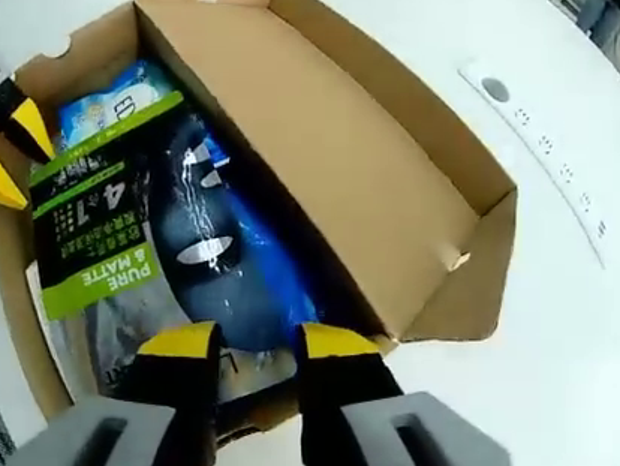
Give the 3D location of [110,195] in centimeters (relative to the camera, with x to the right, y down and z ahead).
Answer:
(-10.2, -1.7, 13.8)

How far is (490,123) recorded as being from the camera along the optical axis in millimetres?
275

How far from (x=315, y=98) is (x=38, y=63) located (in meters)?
0.225

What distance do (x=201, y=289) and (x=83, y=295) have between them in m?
0.064

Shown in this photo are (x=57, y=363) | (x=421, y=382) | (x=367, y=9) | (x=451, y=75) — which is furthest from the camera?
(x=367, y=9)

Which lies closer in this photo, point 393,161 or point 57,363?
point 57,363

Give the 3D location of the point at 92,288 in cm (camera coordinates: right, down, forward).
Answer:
(-10.3, 3.1, 12.5)

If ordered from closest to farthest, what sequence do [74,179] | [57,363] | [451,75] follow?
[57,363] → [74,179] → [451,75]

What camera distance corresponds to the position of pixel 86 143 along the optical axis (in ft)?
0.479

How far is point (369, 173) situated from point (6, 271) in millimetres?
212

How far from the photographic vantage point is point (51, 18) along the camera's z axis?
11.33 inches

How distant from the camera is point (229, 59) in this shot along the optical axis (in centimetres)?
17.3

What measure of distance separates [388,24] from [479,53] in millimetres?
128

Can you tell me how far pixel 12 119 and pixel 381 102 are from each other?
27.1cm

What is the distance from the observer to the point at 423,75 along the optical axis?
11.24 inches

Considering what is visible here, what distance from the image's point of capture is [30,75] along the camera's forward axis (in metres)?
0.153

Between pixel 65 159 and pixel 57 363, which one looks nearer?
pixel 57 363

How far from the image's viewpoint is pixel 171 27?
16.7cm

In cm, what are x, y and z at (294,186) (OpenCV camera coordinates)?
(-0.7, -2.0, 13.4)

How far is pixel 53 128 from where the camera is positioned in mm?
201

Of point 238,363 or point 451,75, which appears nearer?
point 238,363

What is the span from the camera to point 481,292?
11.9 centimetres

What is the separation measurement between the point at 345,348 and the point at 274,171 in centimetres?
7.9
